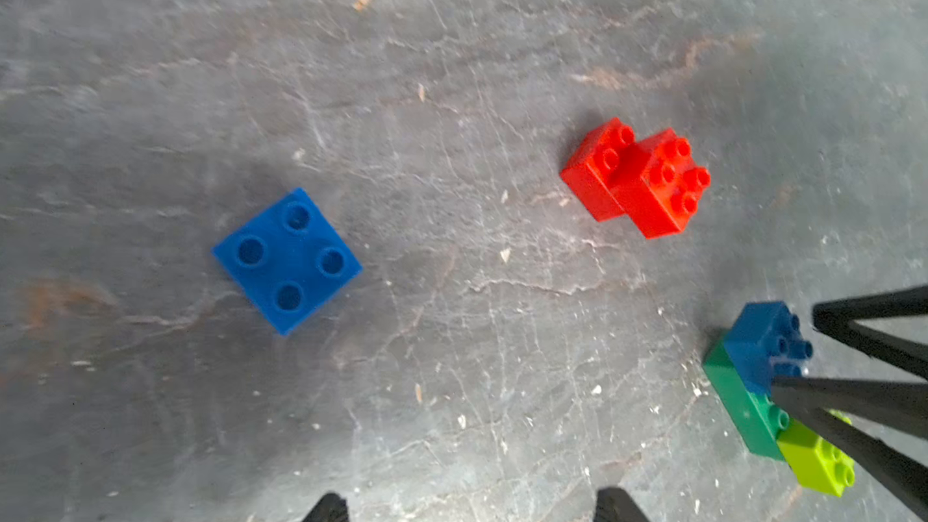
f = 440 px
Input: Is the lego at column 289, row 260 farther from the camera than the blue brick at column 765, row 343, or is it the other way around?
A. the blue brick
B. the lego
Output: A
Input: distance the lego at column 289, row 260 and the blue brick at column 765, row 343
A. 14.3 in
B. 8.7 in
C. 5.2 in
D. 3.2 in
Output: B
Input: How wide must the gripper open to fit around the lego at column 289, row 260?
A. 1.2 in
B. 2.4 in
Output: A
